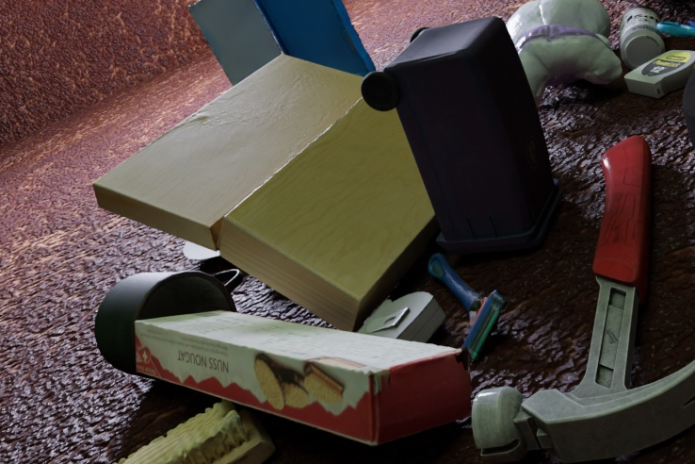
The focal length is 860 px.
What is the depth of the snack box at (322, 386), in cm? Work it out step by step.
Endpoints: (136, 350), (471, 406)
True span ≈ 21.5 cm
Span in the image = sqrt((471 - 136)^2 + (406 - 350)^2) = 340 px
Distance = focal length * true span / span in the image = 860 * 21.5 / 340 = 54.4 cm
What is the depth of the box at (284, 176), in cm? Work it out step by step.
Endpoints: (174, 126), (422, 251)
True span ≈ 23.7 cm
Span in the image = sqrt((422 - 174)^2 + (251 - 126)^2) = 278 px
Distance = focal length * true span / span in the image = 860 * 23.7 / 278 = 73.3 cm
